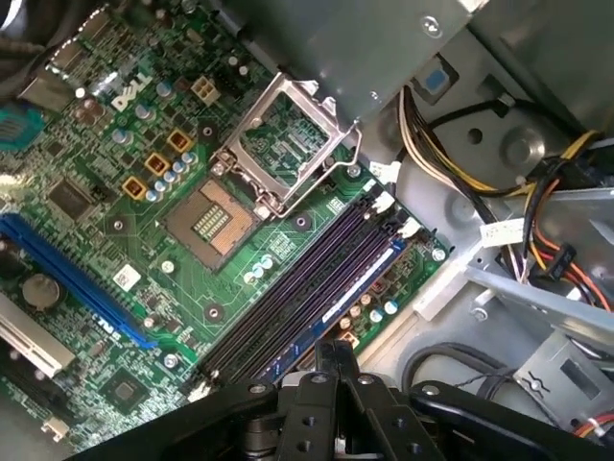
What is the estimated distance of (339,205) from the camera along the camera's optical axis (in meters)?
0.226

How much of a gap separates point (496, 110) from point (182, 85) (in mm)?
190

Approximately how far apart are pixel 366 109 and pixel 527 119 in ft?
0.423

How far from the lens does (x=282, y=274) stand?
0.726 feet

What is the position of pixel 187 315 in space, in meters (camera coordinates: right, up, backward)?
(-0.072, -0.048, -0.226)

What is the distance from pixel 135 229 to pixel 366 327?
0.150 m

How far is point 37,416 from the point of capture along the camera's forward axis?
0.225 metres

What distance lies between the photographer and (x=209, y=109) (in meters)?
0.218

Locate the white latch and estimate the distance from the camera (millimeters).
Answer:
(384, 202), 210 millimeters

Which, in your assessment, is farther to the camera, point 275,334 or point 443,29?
point 275,334

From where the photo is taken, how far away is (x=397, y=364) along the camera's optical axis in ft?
0.821

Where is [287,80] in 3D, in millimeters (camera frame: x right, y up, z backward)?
(-11, 80, -196)

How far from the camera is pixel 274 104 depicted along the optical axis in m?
0.219

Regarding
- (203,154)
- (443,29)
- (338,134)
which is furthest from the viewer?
(203,154)

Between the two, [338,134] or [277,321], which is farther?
[277,321]

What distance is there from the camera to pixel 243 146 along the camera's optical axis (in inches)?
8.57

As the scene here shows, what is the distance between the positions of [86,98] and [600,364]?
0.315 m

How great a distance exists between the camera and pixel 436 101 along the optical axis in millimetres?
234
